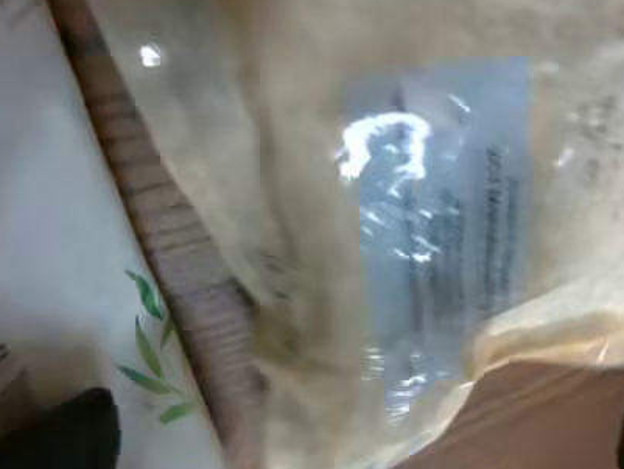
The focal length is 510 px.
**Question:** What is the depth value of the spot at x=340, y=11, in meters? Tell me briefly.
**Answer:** The spot at x=340, y=11 has a depth from the camera of 0.098 meters.

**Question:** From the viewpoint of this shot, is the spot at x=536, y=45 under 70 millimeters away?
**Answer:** no

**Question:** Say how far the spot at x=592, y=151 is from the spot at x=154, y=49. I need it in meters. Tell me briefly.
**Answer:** distance from the spot at x=592, y=151 to the spot at x=154, y=49 is roughly 0.109 meters

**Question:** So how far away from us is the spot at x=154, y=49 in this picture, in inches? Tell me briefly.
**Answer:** The distance from the camera to the spot at x=154, y=49 is 3.8 inches.

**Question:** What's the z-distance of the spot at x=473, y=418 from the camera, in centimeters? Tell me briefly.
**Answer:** Measured from the camera, the spot at x=473, y=418 is 19.7 centimeters away.

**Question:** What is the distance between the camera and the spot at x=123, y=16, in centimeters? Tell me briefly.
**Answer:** The camera sees the spot at x=123, y=16 at a depth of 9.2 centimeters.

